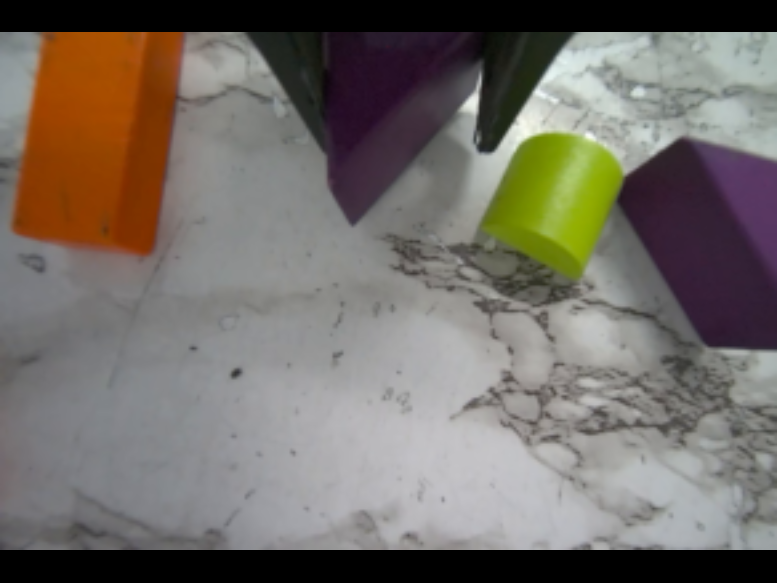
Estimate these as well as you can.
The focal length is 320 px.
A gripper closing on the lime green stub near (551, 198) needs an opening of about 0.032 metres.
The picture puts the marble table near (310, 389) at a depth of 0.100 metres.
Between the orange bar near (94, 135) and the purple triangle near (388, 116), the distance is 0.085 metres.
